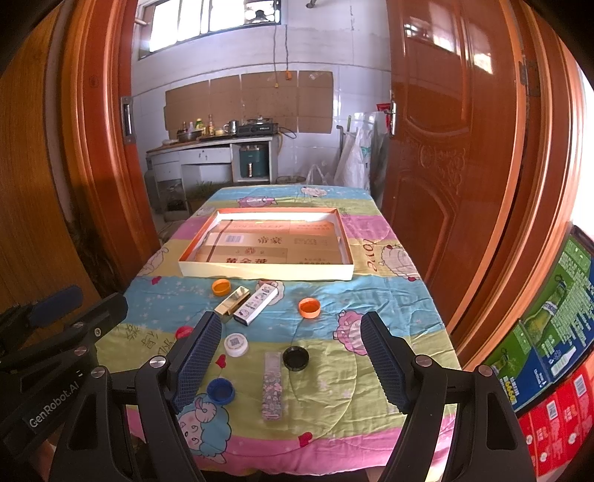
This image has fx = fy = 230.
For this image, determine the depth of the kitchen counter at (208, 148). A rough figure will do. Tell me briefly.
About 166 centimeters.
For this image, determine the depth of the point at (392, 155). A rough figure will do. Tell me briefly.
About 102 centimeters.
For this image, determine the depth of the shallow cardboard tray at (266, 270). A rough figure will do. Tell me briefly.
About 36 centimeters.
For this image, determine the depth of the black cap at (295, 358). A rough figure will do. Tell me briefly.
About 24 centimeters.
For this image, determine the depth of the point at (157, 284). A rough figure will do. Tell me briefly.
About 36 centimeters.
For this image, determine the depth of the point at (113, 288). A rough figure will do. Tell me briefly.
About 32 centimeters.
